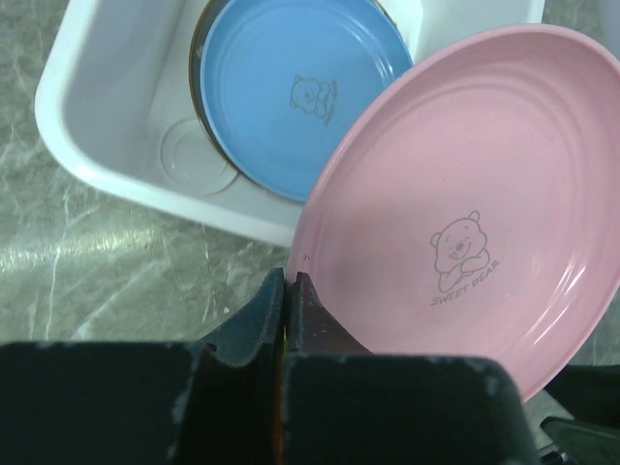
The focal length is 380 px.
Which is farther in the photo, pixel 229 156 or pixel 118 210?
pixel 118 210

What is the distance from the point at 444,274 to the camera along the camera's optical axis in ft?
0.621

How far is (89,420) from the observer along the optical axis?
3.0cm

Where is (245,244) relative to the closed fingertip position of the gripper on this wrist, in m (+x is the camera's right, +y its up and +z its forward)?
(-0.056, 0.008, 0.221)

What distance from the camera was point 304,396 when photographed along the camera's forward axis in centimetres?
3.1

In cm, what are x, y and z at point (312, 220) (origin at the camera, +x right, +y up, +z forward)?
(0.1, 0.5, 14.0)

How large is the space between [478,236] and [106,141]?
0.215 meters

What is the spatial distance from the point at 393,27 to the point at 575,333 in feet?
0.953

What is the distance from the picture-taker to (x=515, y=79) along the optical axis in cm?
15.6

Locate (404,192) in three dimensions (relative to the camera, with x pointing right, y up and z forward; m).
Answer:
(0.041, 0.018, 0.162)

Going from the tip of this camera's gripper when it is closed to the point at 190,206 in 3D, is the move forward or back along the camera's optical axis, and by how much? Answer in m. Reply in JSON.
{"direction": "forward", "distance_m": 0.044}

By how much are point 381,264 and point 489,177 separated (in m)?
0.066

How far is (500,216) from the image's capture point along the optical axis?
0.188 m

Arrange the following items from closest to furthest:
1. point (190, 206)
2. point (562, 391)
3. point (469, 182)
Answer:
point (469, 182) → point (190, 206) → point (562, 391)

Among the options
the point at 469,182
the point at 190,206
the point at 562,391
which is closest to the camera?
the point at 469,182

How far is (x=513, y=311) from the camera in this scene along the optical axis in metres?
0.214

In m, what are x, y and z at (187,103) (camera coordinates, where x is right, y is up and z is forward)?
(-0.107, 0.117, 0.334)

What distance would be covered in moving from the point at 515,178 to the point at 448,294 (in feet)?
0.216

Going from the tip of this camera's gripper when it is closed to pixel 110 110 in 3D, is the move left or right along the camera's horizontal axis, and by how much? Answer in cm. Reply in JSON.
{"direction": "left", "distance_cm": 11.8}

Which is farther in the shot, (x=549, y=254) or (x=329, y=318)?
(x=549, y=254)

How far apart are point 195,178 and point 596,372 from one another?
1.316ft

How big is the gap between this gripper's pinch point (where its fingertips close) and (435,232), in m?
0.074

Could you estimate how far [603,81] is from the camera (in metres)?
0.159

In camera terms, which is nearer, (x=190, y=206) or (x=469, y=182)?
(x=469, y=182)

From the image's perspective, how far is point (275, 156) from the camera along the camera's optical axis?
0.330 metres

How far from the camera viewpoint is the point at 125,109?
0.874 ft
